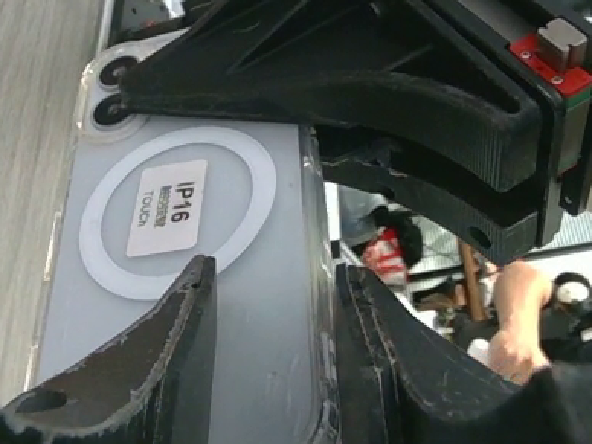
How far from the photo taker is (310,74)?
6.81 inches

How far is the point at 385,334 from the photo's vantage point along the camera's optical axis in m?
0.096

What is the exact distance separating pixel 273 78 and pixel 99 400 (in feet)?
0.408

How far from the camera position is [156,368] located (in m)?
0.084

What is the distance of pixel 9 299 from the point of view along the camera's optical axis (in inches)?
15.38

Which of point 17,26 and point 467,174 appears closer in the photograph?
point 467,174

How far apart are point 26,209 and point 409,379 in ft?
1.272

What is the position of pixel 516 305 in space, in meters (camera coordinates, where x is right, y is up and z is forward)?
(0.333, -0.126, 1.002)

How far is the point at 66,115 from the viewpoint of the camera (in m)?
0.472

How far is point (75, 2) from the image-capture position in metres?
0.509

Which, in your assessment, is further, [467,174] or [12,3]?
[12,3]

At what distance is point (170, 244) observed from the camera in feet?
0.558

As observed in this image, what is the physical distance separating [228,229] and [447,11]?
0.250ft

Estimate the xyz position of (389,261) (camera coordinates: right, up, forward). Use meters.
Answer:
(0.570, -0.237, 4.039)

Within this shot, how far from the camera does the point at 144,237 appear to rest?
173 mm

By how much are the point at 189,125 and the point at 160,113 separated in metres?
0.010

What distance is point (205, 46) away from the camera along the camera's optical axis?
0.195m

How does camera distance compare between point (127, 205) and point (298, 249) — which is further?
point (127, 205)

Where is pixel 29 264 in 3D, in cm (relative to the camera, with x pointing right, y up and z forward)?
(-16.6, -2.6, 41.1)

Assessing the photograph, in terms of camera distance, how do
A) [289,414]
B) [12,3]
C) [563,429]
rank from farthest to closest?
[12,3], [289,414], [563,429]

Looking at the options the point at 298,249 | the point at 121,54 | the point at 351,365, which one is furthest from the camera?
the point at 121,54

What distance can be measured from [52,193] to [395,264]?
3.687 m

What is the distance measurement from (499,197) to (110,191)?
106 millimetres
